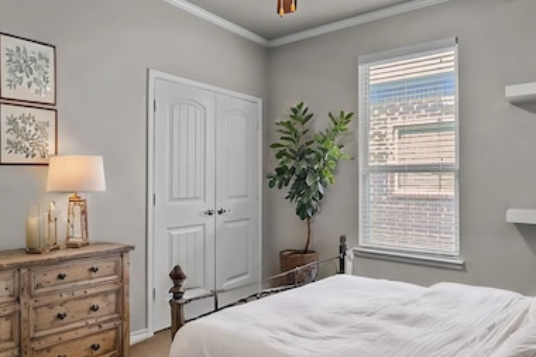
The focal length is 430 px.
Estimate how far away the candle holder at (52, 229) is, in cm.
279.6
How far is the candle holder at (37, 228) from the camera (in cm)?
260.7
